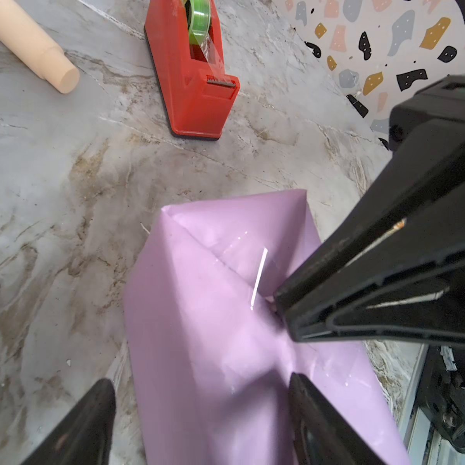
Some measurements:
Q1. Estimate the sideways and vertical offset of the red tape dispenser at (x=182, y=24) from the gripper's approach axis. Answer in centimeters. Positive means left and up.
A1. [1.5, 15.4]

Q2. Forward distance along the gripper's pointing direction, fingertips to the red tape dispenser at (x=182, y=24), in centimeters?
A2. 25.4

